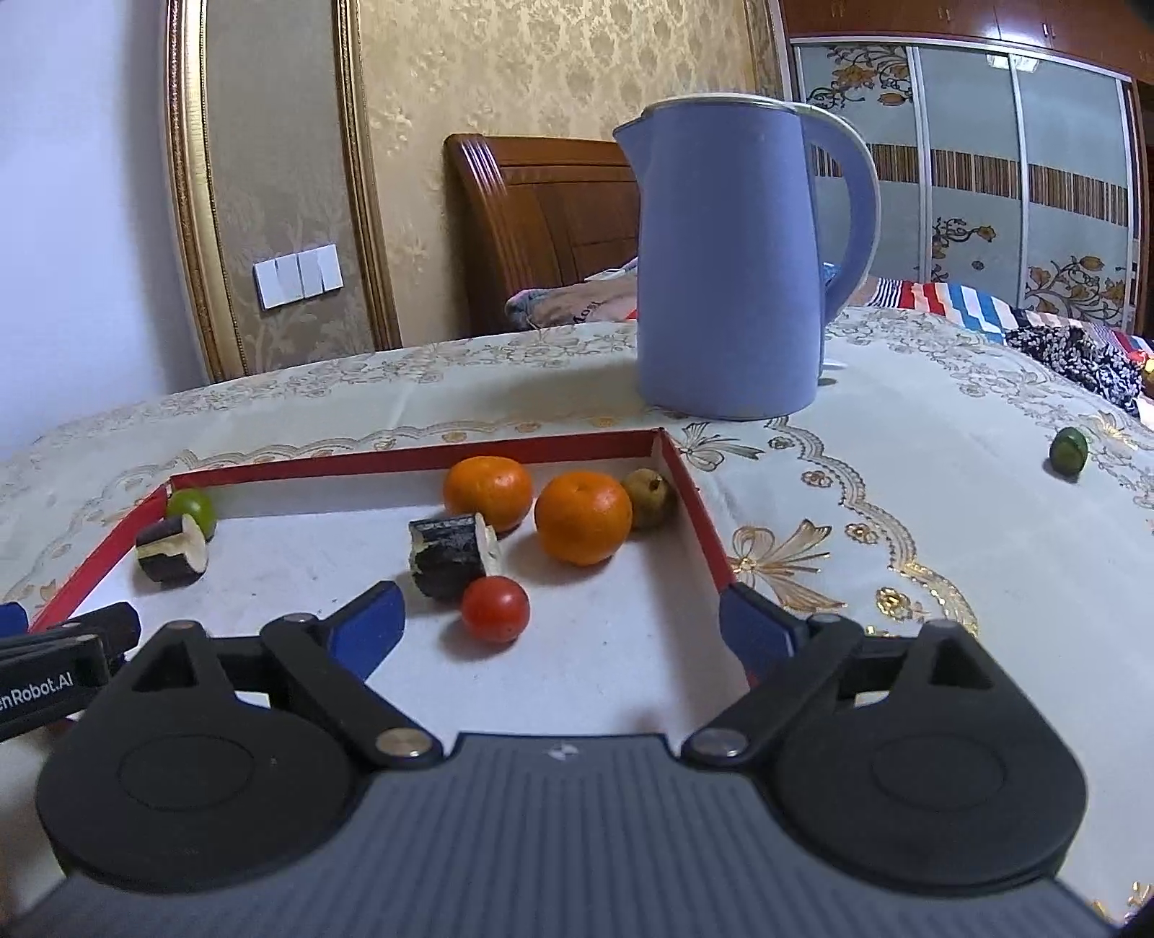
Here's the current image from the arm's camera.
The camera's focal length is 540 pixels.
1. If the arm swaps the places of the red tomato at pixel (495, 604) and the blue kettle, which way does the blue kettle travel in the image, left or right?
left
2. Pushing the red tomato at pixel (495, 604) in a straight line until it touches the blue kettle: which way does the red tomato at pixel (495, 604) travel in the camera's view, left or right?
right
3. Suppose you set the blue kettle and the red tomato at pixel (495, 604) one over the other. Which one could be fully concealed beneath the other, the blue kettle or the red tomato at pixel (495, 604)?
the red tomato
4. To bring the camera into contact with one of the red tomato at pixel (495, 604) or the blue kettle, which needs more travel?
the blue kettle
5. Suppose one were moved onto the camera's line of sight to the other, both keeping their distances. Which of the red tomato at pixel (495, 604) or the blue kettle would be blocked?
the blue kettle
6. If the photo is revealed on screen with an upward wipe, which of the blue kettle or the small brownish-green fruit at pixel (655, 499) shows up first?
the small brownish-green fruit
